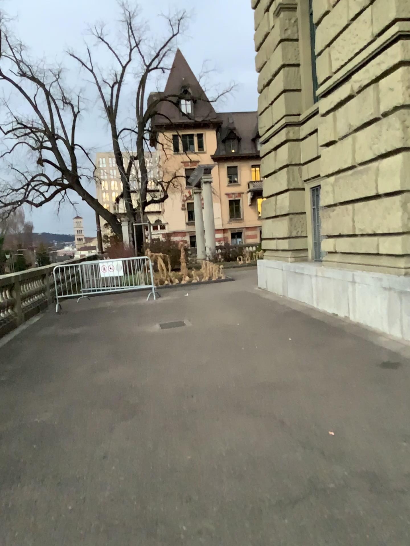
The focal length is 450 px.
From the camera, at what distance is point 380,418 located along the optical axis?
3279 millimetres

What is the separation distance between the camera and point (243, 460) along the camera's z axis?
2852mm

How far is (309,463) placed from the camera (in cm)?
275

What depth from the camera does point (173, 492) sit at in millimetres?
2584

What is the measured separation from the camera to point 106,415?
12.5 feet

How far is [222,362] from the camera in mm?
4977

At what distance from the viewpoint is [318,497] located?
2.41 metres

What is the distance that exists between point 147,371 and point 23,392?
4.16 ft

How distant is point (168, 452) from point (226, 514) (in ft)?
2.66

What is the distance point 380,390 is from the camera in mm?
3797

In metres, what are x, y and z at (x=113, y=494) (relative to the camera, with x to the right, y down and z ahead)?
(-0.53, 1.33, 2.64)

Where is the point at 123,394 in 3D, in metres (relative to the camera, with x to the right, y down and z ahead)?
(-0.76, 1.21, 4.27)

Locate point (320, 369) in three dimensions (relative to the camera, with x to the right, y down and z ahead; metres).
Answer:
(1.15, 1.01, 4.48)

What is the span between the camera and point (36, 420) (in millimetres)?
3861

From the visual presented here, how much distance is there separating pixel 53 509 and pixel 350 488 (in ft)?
5.44
